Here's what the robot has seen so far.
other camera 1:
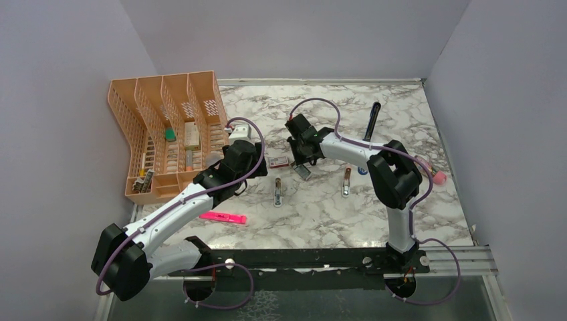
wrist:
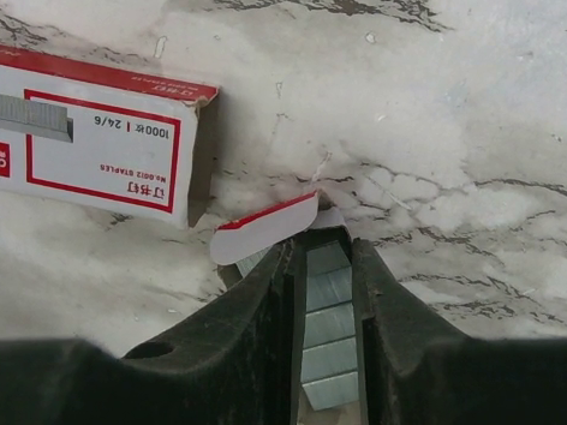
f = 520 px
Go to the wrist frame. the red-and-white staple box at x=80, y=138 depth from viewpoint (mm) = 140
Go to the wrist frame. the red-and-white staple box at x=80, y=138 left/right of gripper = left
